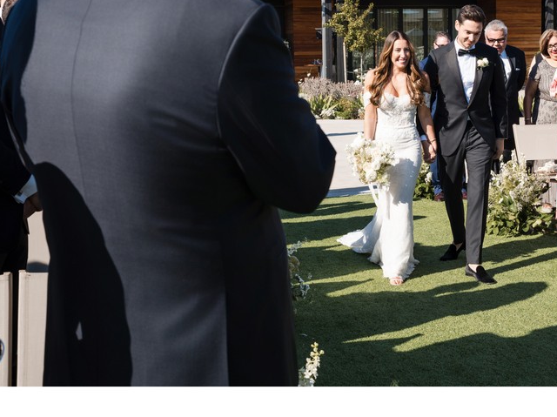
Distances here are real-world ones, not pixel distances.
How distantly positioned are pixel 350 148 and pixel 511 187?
2.37 metres

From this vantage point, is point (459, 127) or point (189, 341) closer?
point (189, 341)

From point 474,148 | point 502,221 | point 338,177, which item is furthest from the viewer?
point 338,177

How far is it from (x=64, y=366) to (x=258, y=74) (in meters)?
0.87

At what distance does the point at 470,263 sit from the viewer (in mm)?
6615

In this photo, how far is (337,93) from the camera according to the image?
2187 cm

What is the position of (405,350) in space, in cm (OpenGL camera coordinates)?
(84, -94, -501)

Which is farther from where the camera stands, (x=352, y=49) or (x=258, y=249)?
(x=352, y=49)

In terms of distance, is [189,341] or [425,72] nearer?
[189,341]

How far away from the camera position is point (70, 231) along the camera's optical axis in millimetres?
1717

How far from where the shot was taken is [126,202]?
160 centimetres

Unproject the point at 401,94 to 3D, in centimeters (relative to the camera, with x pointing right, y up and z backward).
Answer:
(113, 105, -685)

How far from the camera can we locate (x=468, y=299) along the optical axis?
6.06 m

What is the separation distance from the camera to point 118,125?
5.06ft

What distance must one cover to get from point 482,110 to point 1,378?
5.16 m

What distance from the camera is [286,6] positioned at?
26.6 metres

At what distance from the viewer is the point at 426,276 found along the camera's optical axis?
6.76 meters

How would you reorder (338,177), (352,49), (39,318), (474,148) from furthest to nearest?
1. (352,49)
2. (338,177)
3. (474,148)
4. (39,318)

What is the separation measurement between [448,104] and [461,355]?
2734 millimetres

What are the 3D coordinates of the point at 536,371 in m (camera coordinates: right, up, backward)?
(1.57, -0.99, -4.54)

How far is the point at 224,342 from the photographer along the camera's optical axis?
170 cm

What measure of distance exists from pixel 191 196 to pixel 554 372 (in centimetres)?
363

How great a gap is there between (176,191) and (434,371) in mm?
3436
